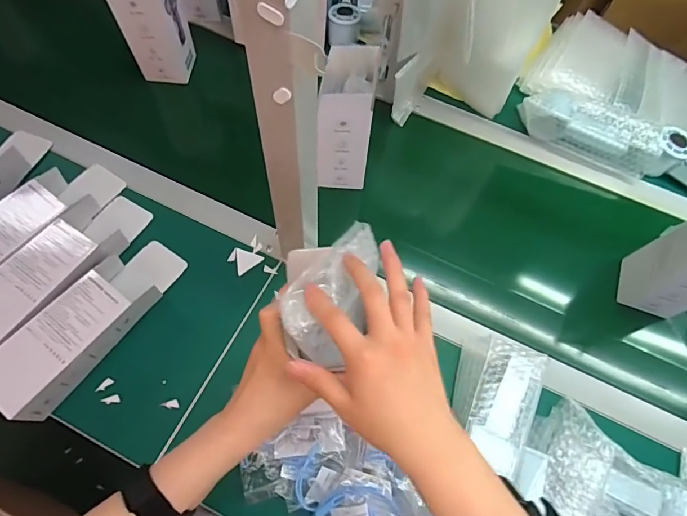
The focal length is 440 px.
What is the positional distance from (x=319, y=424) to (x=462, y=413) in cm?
16.7

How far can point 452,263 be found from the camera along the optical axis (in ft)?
3.612

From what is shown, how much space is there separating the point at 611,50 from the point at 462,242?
493 mm

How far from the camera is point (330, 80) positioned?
552 mm

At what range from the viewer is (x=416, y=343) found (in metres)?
0.319

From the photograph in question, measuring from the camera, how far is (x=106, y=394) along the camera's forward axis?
0.531m

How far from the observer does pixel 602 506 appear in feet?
1.500

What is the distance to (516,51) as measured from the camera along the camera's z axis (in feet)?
2.082

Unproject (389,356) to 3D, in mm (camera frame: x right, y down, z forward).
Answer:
(32, 67, 299)

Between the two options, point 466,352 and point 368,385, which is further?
point 466,352

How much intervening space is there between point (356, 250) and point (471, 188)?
753 millimetres

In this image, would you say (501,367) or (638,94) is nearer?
(501,367)

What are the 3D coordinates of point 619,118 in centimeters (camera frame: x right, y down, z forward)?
(41.7, -21.1, 66.5)

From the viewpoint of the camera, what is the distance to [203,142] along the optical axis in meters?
0.912

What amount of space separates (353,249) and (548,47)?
656 millimetres

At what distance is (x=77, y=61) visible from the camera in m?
1.190

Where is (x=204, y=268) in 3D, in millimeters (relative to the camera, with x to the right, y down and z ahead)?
(-190, 14, 603)

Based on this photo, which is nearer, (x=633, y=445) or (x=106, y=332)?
(x=106, y=332)

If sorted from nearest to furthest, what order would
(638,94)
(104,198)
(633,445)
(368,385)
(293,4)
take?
(293,4) < (368,385) < (633,445) < (104,198) < (638,94)

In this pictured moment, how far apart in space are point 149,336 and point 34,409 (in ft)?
0.454

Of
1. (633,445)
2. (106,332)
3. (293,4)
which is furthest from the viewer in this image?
(633,445)

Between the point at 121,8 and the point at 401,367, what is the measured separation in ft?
2.076

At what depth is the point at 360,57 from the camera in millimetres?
539
